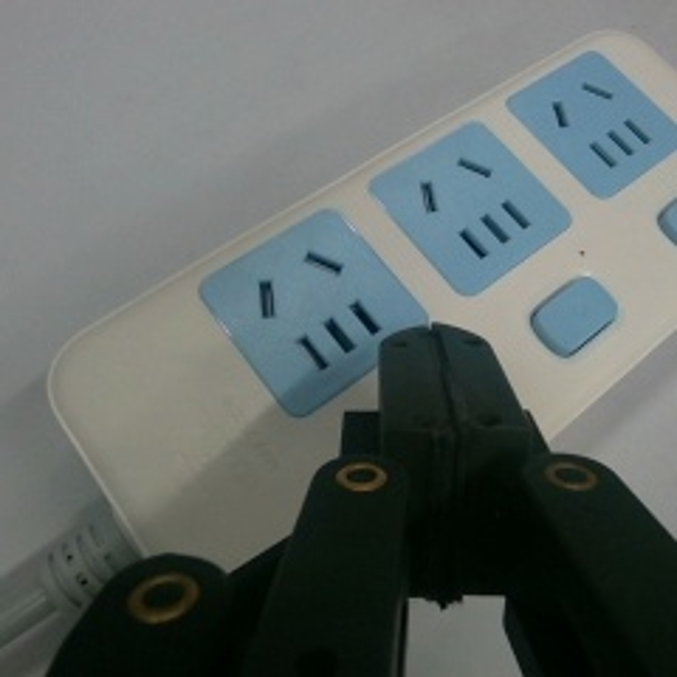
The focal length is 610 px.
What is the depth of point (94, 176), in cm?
16.2
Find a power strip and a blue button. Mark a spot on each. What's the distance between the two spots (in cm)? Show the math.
Power strip: pixel (557, 218), depth ≈ 13.7 cm
Blue button: pixel (574, 317), depth ≈ 12.8 cm
Gap across the image ≈ 2.2 cm
Depth gap = 13.7 - 12.8 = 0.9 cm
Total distance = √(gap across the image² + depth gap²) = √(2.2² + 0.9²) = 2.4 cm
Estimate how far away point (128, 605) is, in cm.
5.6
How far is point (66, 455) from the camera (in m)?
0.136
